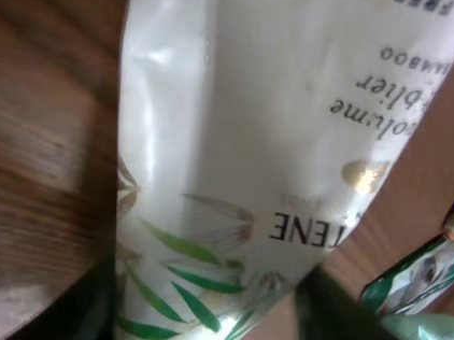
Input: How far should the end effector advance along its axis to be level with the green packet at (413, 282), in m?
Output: 0.164 m from the fingertips.
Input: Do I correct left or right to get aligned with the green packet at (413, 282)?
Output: It's right for the green packet at (413, 282).
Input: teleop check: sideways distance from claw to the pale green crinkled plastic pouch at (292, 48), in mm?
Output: Roughly 17 mm to the right.
